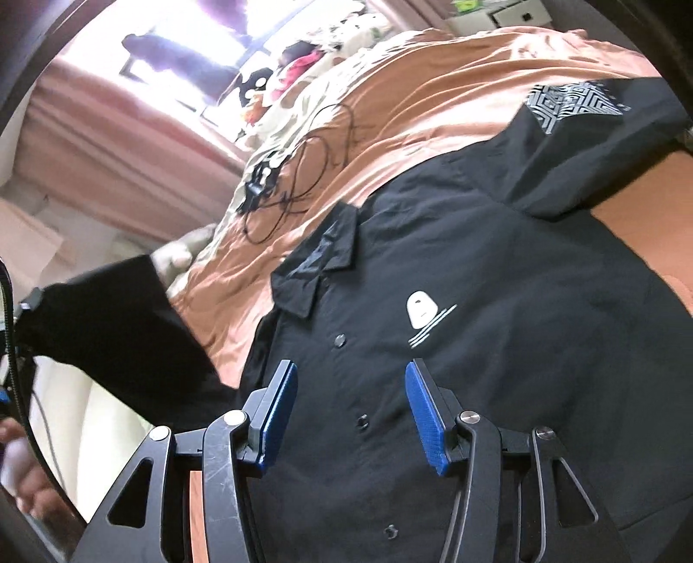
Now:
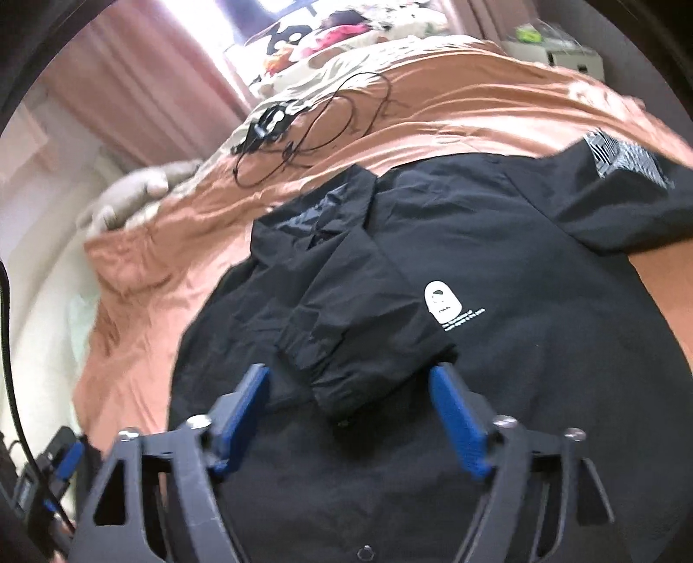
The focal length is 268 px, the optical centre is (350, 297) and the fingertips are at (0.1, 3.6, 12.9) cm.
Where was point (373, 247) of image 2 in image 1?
[364, 274]
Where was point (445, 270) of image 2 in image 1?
[422, 279]
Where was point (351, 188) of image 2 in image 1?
[340, 225]
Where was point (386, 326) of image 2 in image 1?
[380, 342]
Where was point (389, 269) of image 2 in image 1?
[378, 291]
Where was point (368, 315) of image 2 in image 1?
[365, 336]
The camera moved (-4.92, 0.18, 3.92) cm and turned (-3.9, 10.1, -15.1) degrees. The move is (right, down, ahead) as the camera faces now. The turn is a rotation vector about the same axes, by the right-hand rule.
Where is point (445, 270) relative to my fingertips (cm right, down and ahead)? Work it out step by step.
Match in image 1: (422, 279)
Lens distortion: small
Without the rotation = (422, 279) rotated by (3.9, -10.1, 15.1) degrees = (378, 274)
Parallax in x = 378 - 445 = -67 px
Pixels from centre = 378 - 350 = 28 px
Depth = (focal length * move right - pixels from centre * move ahead) / parallax = (268 * (-4.92) - 28 * 3.92) / (-67) = (-1318.56 - 109.76) / (-67) = -1428.32 / (-67) = 21.3 cm
Right of the camera: about 7.9 cm
Down from the camera: about -2.3 cm
From the fingertips = (right, down, depth) - fingertips = (7.9, -2.3, 21.3) - (0.1, 3.6, 12.9) = (7.8, -5.9, 8.4) cm
Is that point where the fingertips would close? no
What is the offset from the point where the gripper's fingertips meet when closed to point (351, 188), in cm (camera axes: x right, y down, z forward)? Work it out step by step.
Match in image 1: (340, 225)
Lens distortion: small
Without the rotation = (340, 225) rotated by (3.9, -10.1, 15.1) degrees = (314, 197)
Parallax in x = 314 - 351 = -37 px
Pixels from centre = 314 - 350 = -36 px
Depth = (focal length * move right - pixels from centre * move ahead) / parallax = (268 * (-4.92) - (-36) * 3.92) / (-37) = (-1318.56 - (-141.12)) / (-37) = -1177.44 / (-37) = 31.8 cm
Right of the camera: about 0.1 cm
Down from the camera: about -13.9 cm
From the fingertips = (right, down, depth) - fingertips = (0.1, -13.9, 31.8) - (0.1, 3.6, 12.9) = (0.0, -17.5, 18.9) cm
Is that point where the fingertips would close? no
